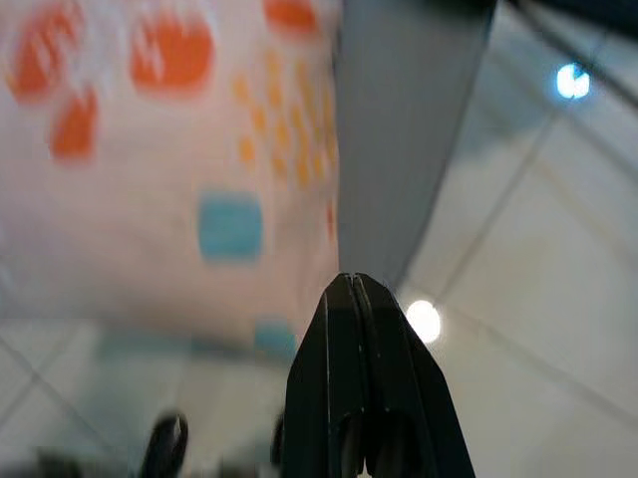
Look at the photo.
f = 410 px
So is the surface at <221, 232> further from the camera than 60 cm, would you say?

no

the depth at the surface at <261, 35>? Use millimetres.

290 mm

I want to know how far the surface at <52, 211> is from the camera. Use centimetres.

27.1 cm

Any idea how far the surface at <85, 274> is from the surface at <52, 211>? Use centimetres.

4.8 cm

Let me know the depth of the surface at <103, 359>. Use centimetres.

85.7 cm

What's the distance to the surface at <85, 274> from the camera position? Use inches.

10.8 in

